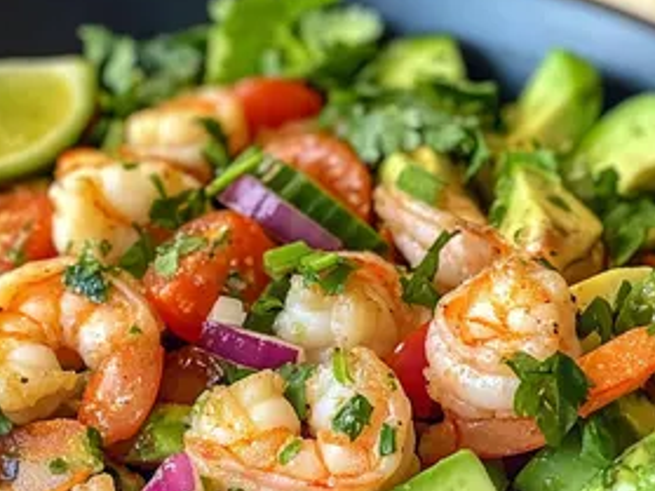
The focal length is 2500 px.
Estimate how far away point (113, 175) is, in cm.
44.5
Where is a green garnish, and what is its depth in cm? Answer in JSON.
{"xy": [550, 393], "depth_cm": 38.6}
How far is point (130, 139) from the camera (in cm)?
47.8
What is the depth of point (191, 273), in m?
0.420
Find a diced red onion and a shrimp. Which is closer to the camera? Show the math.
Diced red onion: at (275, 214), depth ≈ 43.9 cm
Shrimp: at (296, 459), depth ≈ 38.2 cm
Compare the depths: 38.2 < 43.9
Closer: shrimp
